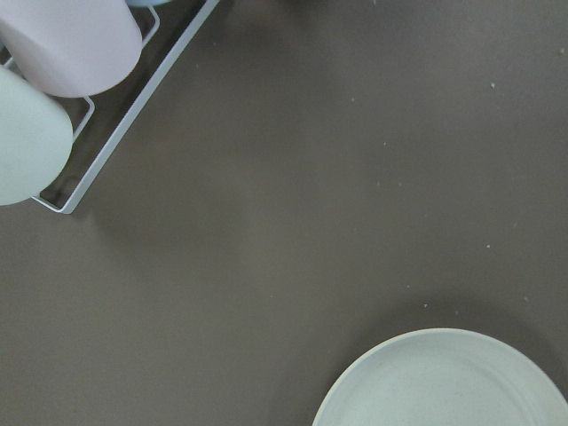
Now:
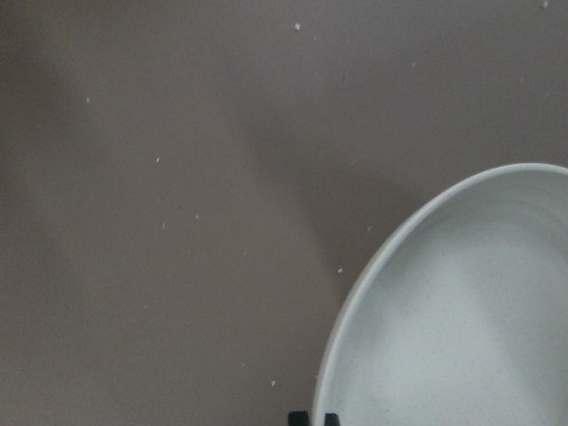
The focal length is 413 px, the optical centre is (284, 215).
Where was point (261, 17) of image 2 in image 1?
[494, 24]
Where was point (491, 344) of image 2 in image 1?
out of view
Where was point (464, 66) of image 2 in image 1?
out of view
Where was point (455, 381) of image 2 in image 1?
out of view
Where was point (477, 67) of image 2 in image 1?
out of view
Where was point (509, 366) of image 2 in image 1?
out of view
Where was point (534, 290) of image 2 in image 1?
out of view
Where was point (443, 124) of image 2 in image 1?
out of view
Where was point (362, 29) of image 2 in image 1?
out of view
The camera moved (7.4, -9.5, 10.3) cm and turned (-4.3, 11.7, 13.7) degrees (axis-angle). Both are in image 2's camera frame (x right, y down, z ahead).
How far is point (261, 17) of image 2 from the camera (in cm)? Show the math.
Match in image 1: (494, 24)
Lens distortion: small
Without the rotation = (494, 24) rotated by (4.3, -11.7, -13.7) degrees = (352, -34)
Parallax in x = 352 - 261 = 91 px
Pixels from centre = 352 - 284 = 68 px
Depth = (focal length * move right - pixels from centre * move ahead) / parallax = (413 * 7.4 - 68 * 10.3) / 91 = (3056.2 - 700.4) / 91 = 2355.8 / 91 = 25.9 cm
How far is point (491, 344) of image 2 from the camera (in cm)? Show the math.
Match in image 1: out of view, so can't triangulate
Depth: about 19.6 cm
